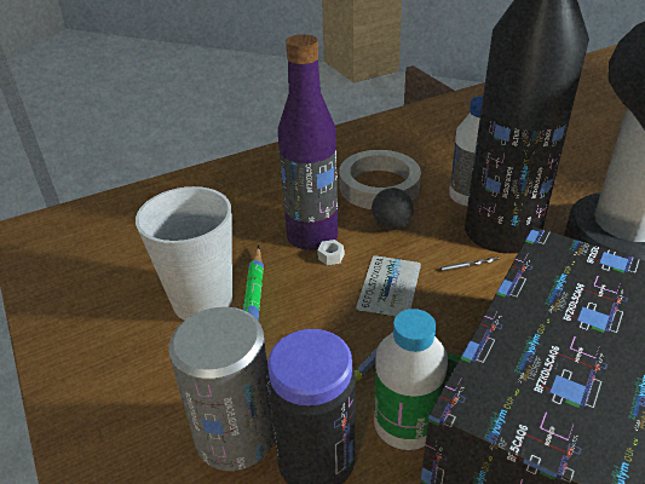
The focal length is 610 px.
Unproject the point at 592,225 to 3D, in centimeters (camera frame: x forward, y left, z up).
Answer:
(65.2, -29.4, 1.8)

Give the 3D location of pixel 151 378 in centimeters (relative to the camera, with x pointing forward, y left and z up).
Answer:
(55.8, 15.4, -12.3)

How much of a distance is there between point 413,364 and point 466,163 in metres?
0.344

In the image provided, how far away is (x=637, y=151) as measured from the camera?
57.6 cm

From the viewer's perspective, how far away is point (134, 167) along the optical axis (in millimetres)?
2597

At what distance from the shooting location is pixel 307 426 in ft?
1.331

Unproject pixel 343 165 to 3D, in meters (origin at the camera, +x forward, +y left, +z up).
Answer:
(0.782, -0.027, 0.099)

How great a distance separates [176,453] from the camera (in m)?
0.499

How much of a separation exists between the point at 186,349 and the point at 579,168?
1.981ft

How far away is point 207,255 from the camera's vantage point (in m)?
0.551

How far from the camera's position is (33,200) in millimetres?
2431

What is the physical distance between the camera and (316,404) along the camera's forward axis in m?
0.395

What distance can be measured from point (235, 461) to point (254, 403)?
0.203ft

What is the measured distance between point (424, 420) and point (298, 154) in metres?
0.286

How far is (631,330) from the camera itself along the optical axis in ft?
1.478

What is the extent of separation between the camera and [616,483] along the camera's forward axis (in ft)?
1.178

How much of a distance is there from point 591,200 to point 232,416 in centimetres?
48.0
